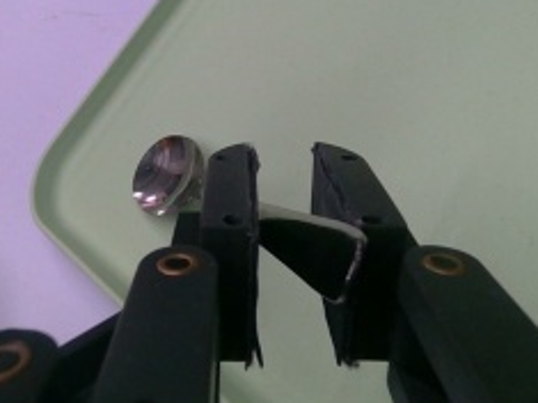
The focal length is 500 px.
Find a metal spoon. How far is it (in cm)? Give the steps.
Pixel: (168, 172)
Edges: (162, 217), (174, 135)
Apparent size = √((174 - 162)² + (217 - 135)²) = 83 px
Real size ≈ 3.5 cm
Depth = focal length · real size / apparent size = 500 · 3.5 / 83 = 21.1 cm
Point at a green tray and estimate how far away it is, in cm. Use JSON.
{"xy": [479, 56], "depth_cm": 18.1}
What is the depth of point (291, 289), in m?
0.174
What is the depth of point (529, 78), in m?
0.169
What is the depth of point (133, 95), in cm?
25.7
